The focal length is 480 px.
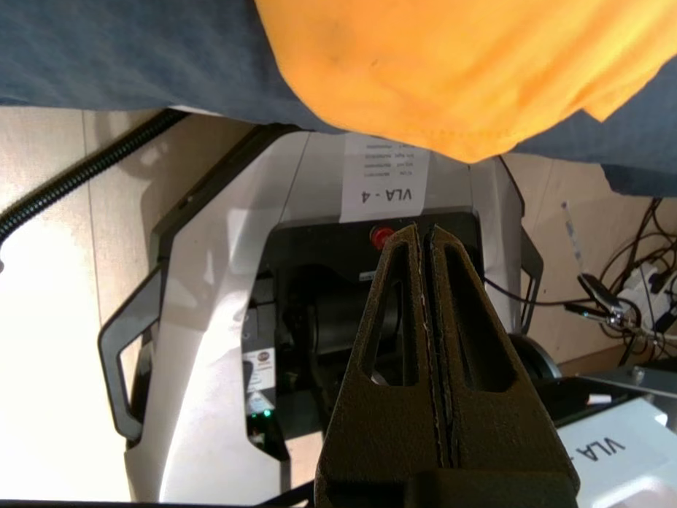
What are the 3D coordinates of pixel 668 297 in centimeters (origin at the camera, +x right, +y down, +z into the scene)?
(80.5, 10.6, 109.7)

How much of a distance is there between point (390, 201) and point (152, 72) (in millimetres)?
373

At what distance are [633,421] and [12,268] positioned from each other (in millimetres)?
698

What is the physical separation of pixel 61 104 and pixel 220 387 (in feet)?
1.294

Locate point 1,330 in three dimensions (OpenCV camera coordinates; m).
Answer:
(-0.437, 0.100, 0.659)

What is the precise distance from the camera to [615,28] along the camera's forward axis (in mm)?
147

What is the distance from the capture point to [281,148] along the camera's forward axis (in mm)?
453

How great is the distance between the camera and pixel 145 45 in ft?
0.478

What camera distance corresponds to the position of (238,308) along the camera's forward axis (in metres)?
0.498

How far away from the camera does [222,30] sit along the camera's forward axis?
0.141 metres

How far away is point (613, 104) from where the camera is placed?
0.174m

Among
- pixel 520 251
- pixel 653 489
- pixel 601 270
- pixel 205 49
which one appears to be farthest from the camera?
pixel 601 270

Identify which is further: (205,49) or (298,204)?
(298,204)

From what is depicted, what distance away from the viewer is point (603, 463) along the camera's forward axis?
11.24 inches

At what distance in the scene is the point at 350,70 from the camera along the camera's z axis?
0.151 m

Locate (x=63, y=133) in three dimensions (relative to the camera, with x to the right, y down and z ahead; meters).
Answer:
(-0.322, -0.141, 0.589)

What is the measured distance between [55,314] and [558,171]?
854mm

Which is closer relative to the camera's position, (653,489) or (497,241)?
(653,489)

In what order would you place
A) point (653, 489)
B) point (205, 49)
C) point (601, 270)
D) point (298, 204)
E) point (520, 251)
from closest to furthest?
point (205, 49) → point (653, 489) → point (298, 204) → point (520, 251) → point (601, 270)

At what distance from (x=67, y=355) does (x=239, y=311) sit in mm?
356

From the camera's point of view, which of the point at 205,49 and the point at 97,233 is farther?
the point at 97,233

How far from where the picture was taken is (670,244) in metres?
1.076

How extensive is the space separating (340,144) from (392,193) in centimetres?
8.1
